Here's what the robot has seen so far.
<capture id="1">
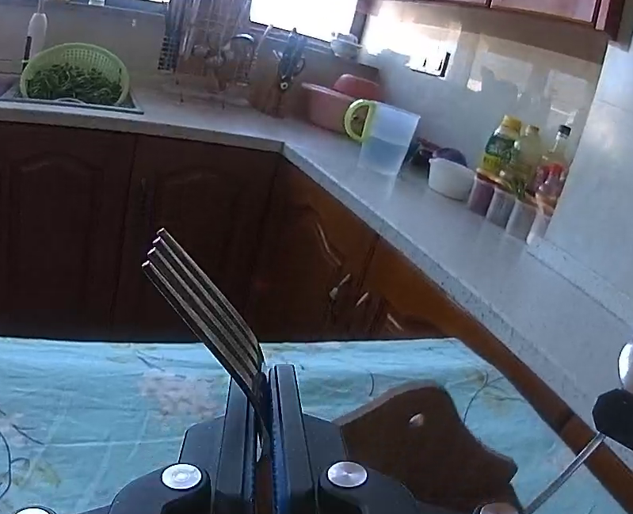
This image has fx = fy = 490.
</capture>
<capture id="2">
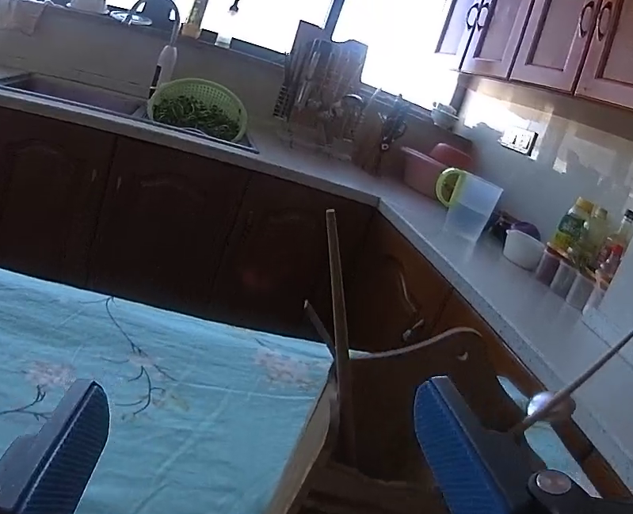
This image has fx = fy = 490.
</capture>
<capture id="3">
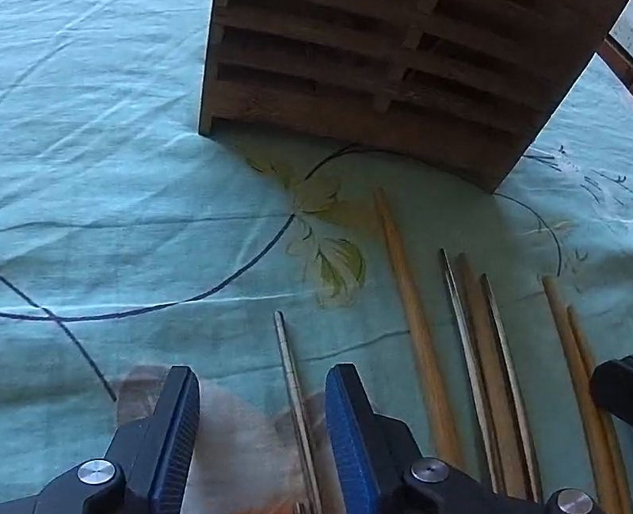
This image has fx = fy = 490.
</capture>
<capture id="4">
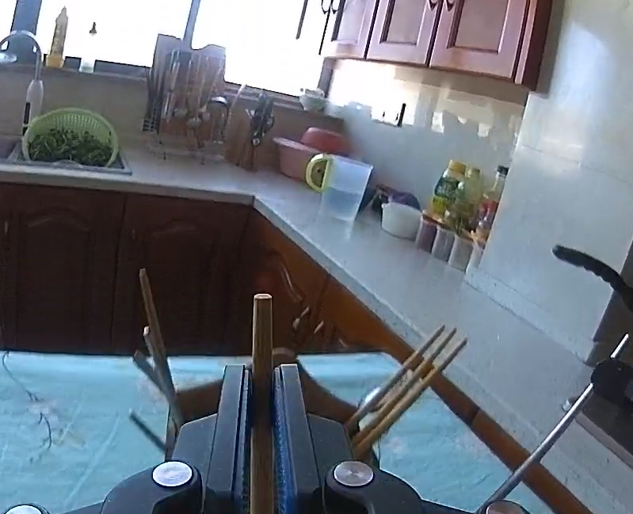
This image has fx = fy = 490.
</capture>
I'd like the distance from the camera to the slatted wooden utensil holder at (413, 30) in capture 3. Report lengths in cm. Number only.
15.6
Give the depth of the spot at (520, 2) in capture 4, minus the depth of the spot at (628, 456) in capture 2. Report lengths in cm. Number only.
45.0
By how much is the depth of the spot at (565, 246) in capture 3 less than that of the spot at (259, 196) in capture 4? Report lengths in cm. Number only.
117.1
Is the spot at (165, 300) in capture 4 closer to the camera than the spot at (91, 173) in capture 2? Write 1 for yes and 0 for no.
0
